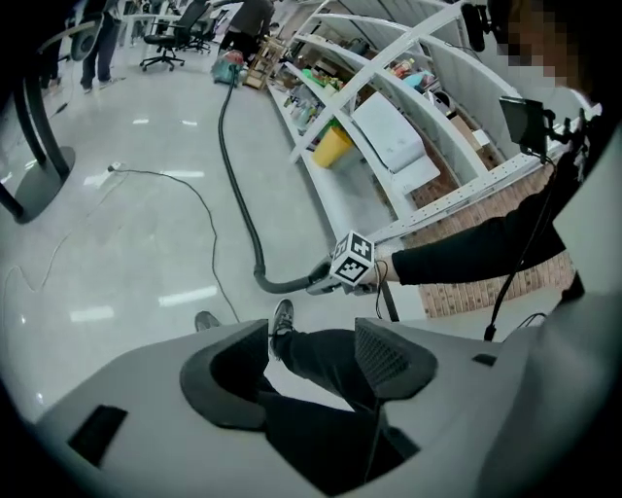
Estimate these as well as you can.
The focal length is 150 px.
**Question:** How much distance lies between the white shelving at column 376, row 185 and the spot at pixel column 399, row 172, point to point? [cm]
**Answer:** About 64.0 cm apart.

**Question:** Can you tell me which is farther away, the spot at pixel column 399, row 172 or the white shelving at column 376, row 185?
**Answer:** That would be the white shelving at column 376, row 185.

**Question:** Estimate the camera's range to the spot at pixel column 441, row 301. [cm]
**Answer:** Close to 108.1 cm.

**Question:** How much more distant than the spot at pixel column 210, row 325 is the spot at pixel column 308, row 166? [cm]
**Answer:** It's 63.5 cm deeper.

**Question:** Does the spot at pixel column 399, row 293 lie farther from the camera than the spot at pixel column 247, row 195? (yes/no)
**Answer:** Yes

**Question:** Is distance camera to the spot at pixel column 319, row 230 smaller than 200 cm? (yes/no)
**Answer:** Yes

